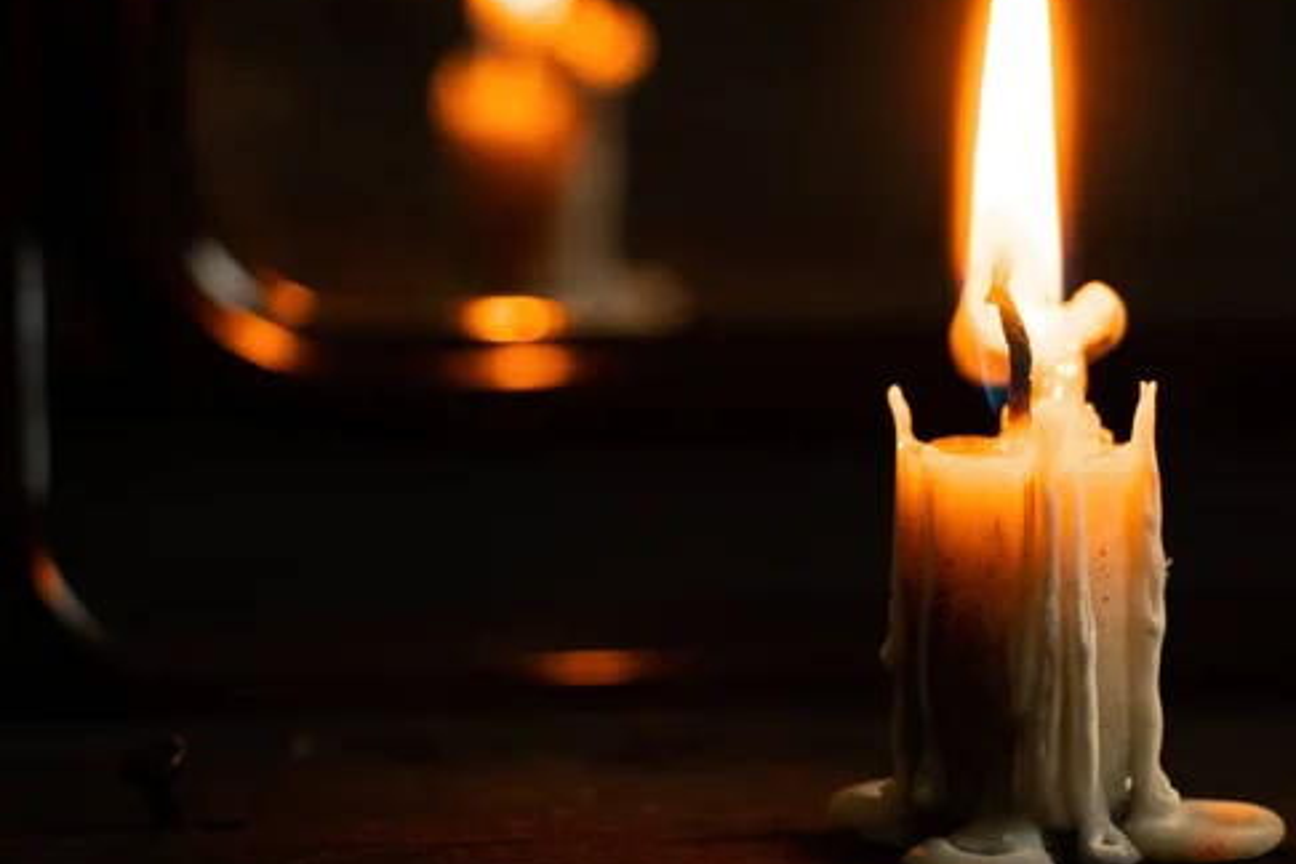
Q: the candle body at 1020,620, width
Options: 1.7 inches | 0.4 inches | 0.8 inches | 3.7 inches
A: 0.8 inches
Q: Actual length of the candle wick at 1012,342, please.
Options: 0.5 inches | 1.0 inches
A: 0.5 inches
